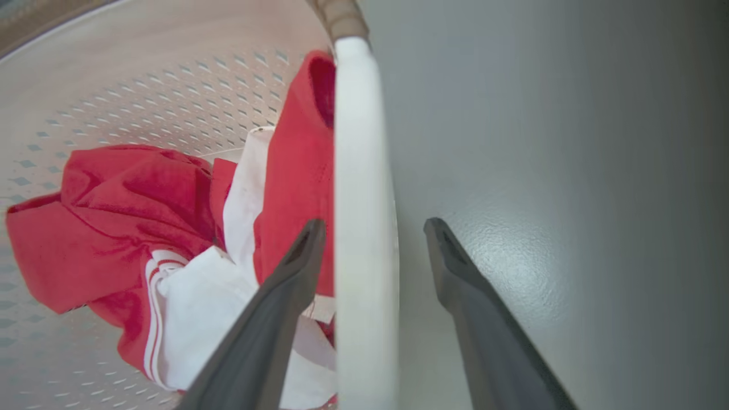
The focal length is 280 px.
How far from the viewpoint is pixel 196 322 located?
0.579ft

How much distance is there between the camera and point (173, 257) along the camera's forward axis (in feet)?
0.606

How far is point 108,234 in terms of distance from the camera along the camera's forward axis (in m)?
0.179

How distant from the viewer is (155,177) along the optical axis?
195 millimetres

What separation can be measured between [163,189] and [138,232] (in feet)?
0.112

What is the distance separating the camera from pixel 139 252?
18.1 centimetres

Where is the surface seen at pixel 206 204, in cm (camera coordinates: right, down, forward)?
(-12.0, 0.0, 20.9)

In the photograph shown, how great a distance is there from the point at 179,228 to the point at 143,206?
0.027m

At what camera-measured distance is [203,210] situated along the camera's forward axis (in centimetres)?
20.7

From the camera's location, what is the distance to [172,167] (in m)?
0.200

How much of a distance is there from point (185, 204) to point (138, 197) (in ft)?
0.095

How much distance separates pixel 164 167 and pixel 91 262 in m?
0.077

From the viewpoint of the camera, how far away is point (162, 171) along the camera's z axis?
0.647 feet

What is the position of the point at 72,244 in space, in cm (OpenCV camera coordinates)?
(-19.3, 2.6, 17.5)

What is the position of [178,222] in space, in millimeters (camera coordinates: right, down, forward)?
(-130, 13, 193)

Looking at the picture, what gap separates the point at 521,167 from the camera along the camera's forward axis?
0.222 meters
